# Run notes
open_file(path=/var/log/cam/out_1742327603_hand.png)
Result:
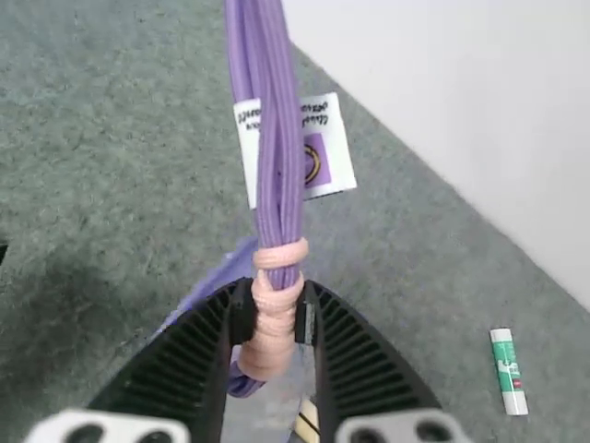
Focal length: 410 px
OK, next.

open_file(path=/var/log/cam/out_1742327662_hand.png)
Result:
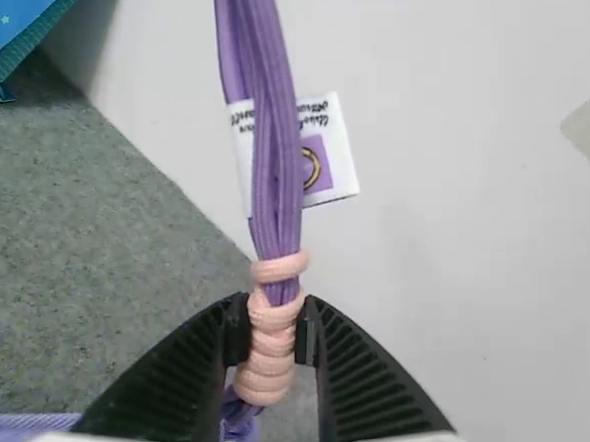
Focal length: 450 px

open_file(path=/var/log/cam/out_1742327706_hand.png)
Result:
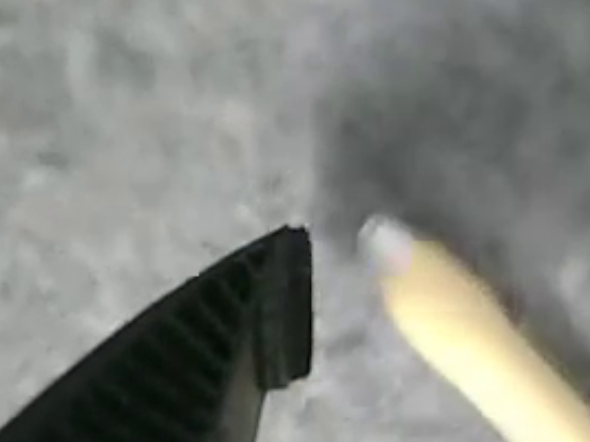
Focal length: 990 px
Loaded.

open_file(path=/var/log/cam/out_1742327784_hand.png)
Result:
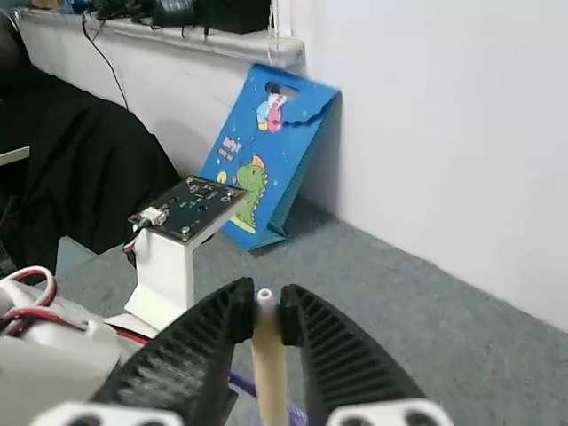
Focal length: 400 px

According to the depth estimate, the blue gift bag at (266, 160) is 62.5 cm from the camera.
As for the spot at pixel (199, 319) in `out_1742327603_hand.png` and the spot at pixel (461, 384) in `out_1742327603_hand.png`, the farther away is the spot at pixel (461, 384) in `out_1742327603_hand.png`.
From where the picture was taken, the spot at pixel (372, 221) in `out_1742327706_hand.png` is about 12.7 cm away.
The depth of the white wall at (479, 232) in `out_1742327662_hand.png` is 42.6 cm.
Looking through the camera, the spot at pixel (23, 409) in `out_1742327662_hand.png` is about 35.2 cm away.
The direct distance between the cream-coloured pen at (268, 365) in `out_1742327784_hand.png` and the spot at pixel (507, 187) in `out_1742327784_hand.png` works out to 40.7 cm.
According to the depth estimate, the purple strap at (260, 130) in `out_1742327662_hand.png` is 10.7 cm from the camera.
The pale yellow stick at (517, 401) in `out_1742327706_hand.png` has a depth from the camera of 13.5 cm.
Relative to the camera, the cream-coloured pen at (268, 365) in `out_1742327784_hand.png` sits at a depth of 13.4 cm.
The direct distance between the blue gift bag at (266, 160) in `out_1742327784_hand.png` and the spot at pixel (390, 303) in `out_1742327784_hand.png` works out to 28.3 cm.
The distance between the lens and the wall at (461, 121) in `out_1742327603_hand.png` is 44.6 cm.
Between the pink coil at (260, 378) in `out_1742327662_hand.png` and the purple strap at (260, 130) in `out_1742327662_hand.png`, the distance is 6.7 cm.
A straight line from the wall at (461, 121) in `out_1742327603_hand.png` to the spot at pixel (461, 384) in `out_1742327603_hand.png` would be 26.9 cm long.
